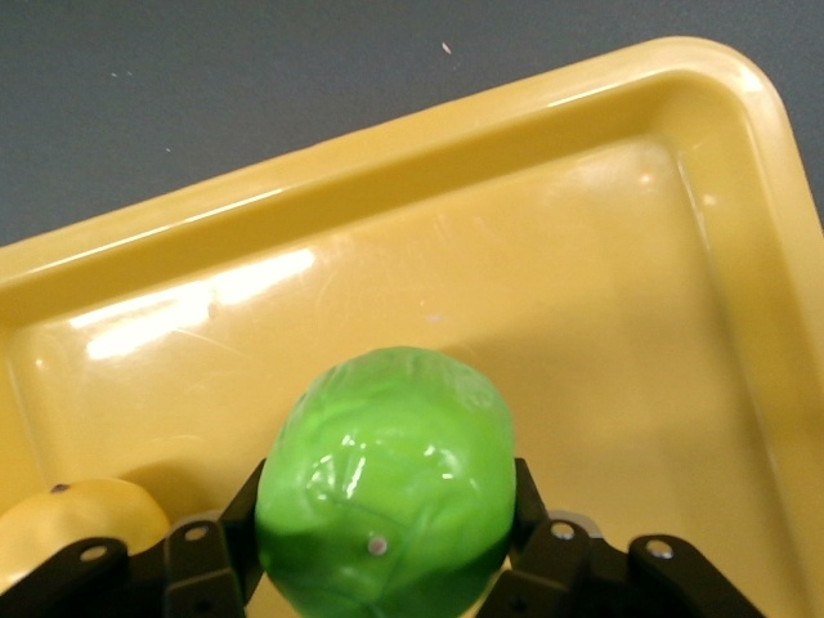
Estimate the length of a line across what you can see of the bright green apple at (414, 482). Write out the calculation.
True span ≈ 6.0 cm
Edge pixels: (259, 482), (515, 482)
Span in the image = 515 - 259 = 256 px
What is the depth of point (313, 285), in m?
0.20
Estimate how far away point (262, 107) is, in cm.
20.0
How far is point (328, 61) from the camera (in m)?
0.20
